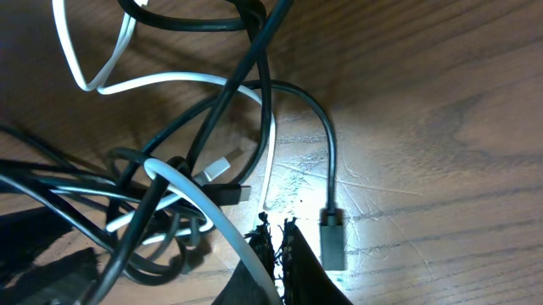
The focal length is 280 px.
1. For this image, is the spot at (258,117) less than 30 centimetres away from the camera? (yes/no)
Yes.
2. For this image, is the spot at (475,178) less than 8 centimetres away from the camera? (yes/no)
No.
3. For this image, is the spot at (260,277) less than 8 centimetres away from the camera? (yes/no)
Yes.
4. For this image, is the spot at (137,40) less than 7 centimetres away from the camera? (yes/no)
No.
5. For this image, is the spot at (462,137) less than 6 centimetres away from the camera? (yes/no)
No.
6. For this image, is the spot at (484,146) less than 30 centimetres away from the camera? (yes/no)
Yes.
